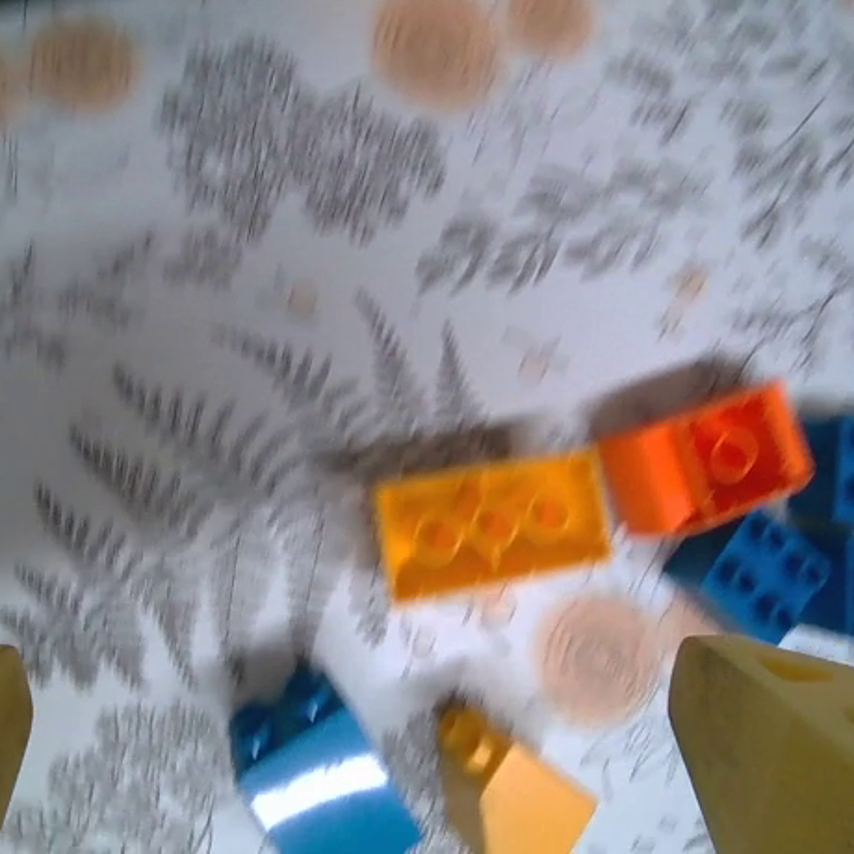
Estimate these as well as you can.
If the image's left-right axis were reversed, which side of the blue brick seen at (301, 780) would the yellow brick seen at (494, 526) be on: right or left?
left
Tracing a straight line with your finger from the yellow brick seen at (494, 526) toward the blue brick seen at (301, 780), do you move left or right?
left
